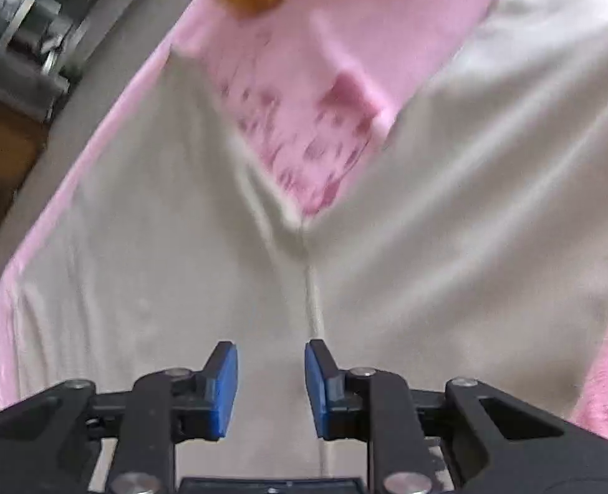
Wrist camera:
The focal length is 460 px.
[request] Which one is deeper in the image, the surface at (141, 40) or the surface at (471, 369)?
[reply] I'd go with the surface at (141, 40).
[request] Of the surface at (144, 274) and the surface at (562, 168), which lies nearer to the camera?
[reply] The surface at (562, 168), by the look of it.
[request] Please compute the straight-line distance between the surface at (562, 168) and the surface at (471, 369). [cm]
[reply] Around 9 cm.
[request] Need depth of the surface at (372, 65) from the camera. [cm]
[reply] It's 25 cm away.
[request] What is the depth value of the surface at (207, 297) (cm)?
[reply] The camera is 27 cm from the surface at (207, 297).
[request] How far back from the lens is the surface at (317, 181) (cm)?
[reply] I'd estimate 25 cm.
